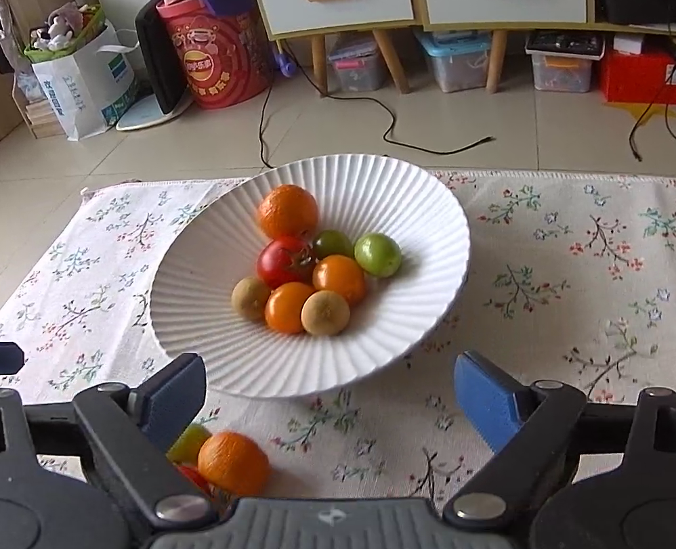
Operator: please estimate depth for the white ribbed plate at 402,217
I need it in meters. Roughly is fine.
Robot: The white ribbed plate at 402,217 appears at a camera distance of 0.33 m.
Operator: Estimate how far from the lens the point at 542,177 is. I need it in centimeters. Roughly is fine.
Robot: The point at 542,177 sits 36 cm from the camera.
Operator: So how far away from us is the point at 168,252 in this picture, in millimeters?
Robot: From the lens, the point at 168,252 is about 343 mm away.
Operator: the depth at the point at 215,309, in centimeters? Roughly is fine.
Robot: The distance from the camera to the point at 215,309 is 32 cm.
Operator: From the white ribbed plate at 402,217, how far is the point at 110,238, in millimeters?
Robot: The segment joining the white ribbed plate at 402,217 and the point at 110,238 has a length of 287 mm.
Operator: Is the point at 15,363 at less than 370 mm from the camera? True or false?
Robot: true
